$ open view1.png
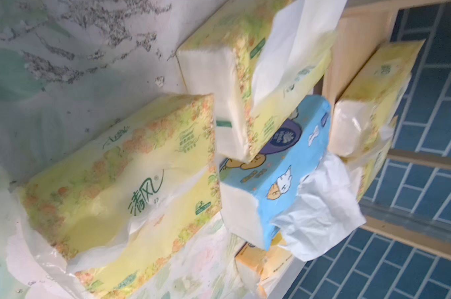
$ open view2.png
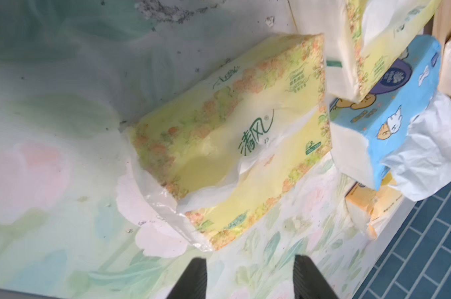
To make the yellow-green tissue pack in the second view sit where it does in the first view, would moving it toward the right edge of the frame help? No.
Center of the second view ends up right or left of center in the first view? Left.
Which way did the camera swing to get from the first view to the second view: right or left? Left.
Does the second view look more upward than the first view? No.
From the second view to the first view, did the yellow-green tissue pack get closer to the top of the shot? No.
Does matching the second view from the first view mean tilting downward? Yes.
